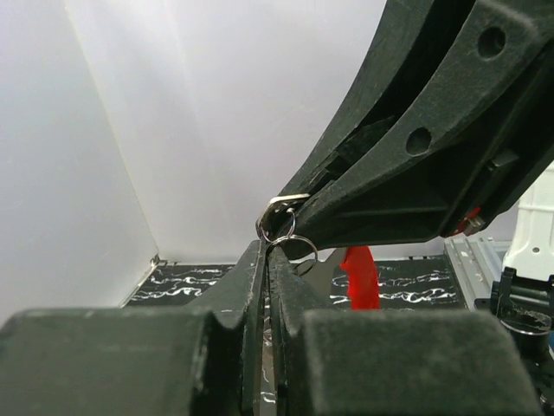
distance camera to the point at x=218, y=123 - 29 inches.
the point at x=167, y=120 camera distance - 30 inches.
est. distance the point at x=422, y=207 to the point at x=183, y=132 - 27 inches.
real distance the point at x=114, y=27 to the point at x=50, y=177 - 13 inches.
farther one between the point at x=493, y=331 and the point at x=114, y=27 - The point at x=114, y=27.
the point at x=50, y=177 depth from viewpoint - 26 inches.
